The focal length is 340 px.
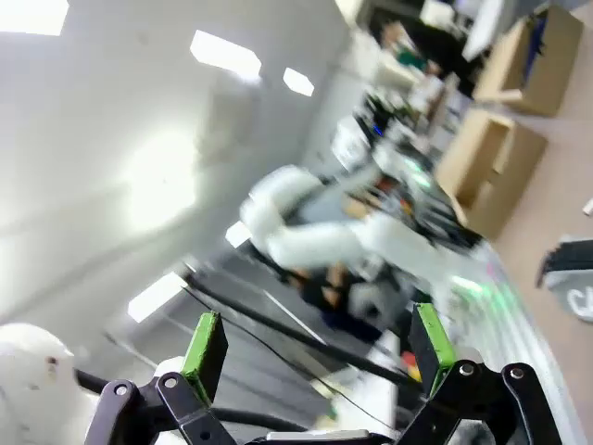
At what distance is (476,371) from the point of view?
88mm

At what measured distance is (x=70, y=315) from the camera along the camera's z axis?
2086mm

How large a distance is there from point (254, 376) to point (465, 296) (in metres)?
2.55

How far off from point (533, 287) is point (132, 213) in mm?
2531

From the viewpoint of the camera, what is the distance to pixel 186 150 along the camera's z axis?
105.83 inches

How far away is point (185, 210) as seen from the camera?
3.14m

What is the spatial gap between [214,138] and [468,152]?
2.62 metres

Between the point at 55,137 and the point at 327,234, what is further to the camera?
the point at 55,137

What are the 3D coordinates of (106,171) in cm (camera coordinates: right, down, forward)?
(-121.4, -36.7, 191.1)

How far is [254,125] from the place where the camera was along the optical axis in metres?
3.67

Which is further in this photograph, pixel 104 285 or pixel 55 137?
pixel 104 285

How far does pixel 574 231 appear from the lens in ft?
1.20

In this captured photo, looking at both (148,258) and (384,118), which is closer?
(384,118)

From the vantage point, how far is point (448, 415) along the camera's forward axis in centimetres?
7.6

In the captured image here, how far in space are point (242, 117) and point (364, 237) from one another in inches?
109.84

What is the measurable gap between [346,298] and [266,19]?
8.713ft

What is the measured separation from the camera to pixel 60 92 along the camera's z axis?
1.32 metres

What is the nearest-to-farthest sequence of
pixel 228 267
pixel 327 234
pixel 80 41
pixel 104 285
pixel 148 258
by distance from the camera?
pixel 327 234
pixel 80 41
pixel 104 285
pixel 148 258
pixel 228 267

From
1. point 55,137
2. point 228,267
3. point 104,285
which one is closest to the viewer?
point 55,137

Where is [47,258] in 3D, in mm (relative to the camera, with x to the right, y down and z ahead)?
(-1537, 183, 1697)

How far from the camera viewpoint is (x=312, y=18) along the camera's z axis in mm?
3599

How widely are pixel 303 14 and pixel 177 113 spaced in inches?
83.10

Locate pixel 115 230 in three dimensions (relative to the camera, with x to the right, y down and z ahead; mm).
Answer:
(-1334, 13, 2259)
